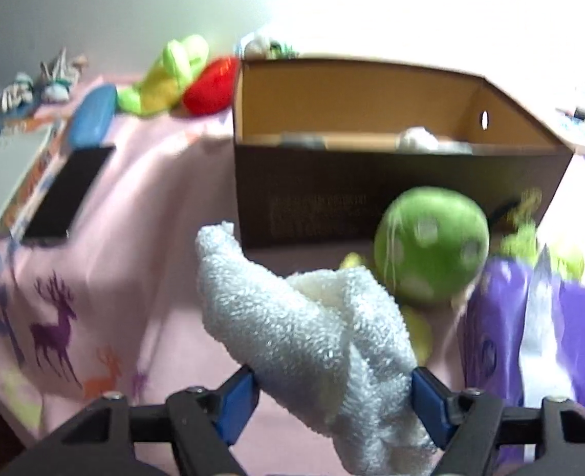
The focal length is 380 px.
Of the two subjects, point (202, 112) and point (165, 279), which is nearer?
point (165, 279)

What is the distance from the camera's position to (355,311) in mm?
118

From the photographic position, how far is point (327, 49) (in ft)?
2.198

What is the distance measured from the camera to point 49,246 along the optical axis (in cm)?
37.5

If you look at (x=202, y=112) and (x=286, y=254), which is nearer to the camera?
(x=286, y=254)

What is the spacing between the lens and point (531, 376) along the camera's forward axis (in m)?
0.175

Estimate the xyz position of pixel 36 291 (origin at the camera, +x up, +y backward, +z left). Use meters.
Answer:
(-0.047, -0.342, 0.280)

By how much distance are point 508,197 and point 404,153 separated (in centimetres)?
13.7

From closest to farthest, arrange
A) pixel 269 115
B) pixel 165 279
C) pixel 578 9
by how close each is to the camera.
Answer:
pixel 165 279 → pixel 269 115 → pixel 578 9

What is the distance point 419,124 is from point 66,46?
724mm

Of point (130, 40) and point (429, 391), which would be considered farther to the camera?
point (130, 40)

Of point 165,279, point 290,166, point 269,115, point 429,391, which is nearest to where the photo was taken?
point 429,391

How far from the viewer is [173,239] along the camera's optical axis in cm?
37.3

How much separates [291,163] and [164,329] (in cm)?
16.3

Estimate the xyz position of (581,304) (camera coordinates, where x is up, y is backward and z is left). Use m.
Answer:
(-0.044, -0.219, -0.211)

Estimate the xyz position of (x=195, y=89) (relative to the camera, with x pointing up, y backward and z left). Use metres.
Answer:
(0.232, -0.553, 0.155)

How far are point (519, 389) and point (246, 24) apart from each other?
2.324 ft

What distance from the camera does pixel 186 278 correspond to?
326 millimetres

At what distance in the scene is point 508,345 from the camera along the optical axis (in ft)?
0.665

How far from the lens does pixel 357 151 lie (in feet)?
0.883

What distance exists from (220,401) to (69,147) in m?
0.543

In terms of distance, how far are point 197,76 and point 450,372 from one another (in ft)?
1.950

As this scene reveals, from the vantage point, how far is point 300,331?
0.382 feet
